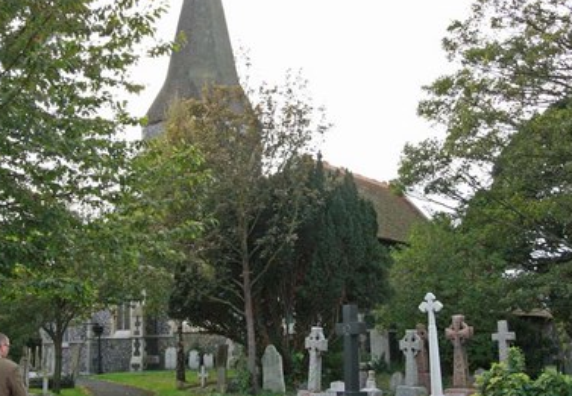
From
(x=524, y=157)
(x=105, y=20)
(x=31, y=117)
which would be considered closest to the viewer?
(x=31, y=117)

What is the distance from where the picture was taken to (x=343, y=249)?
2276 cm

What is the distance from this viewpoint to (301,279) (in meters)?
22.5

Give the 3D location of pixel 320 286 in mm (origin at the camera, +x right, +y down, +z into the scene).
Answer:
(1050, 2665, 21616)

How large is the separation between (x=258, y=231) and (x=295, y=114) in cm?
368

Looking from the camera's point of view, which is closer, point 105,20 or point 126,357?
point 105,20

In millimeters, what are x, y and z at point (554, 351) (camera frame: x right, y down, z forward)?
(9674, 5526, 25962)

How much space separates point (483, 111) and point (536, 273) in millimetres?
5445

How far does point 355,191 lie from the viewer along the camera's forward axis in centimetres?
2461

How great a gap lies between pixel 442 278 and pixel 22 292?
15.8m

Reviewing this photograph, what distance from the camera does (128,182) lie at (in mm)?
9412

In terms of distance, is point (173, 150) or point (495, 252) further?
point (495, 252)

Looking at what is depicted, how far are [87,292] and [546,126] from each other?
13.5 m

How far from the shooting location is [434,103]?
21.6 meters

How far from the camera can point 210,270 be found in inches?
750

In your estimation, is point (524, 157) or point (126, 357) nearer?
point (524, 157)

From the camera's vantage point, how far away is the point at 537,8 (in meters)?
20.1

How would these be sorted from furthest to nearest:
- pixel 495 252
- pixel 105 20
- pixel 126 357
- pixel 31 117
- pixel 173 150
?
pixel 126 357, pixel 495 252, pixel 173 150, pixel 105 20, pixel 31 117

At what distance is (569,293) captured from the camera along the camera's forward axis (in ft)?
63.3

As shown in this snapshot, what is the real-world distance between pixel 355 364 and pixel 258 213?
883cm

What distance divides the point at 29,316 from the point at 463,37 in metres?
15.7

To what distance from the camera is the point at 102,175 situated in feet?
29.8

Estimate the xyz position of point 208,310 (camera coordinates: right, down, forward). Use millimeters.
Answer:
(-2494, 3611, 22875)
